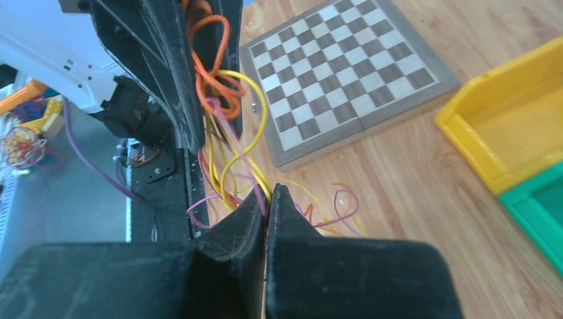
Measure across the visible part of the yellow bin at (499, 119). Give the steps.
Physical size: about 12.4 cm
Edge pixels: (493, 69), (545, 168)
Apparent size = sqrt((545 - 493)^2 + (168 - 69)^2) = 112 px
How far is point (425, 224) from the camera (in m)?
0.358
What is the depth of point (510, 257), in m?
0.316
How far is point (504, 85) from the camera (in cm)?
34.8
